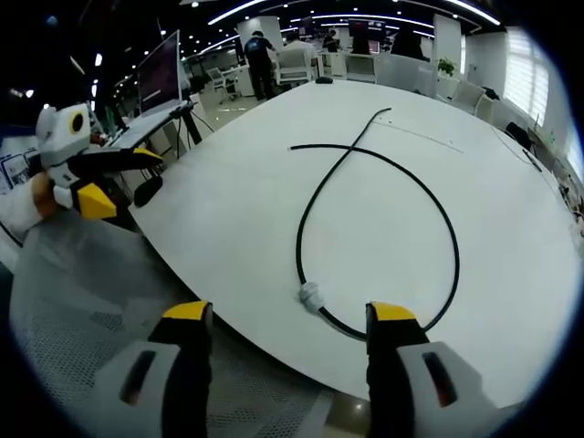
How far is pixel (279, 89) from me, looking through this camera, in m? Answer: I'd say 3.031m.
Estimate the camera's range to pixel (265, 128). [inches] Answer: It's about 19.8in away.
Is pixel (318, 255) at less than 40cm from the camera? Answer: Yes
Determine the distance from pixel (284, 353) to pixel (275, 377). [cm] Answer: Roughly 3.0cm.
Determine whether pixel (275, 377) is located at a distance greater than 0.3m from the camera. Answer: No
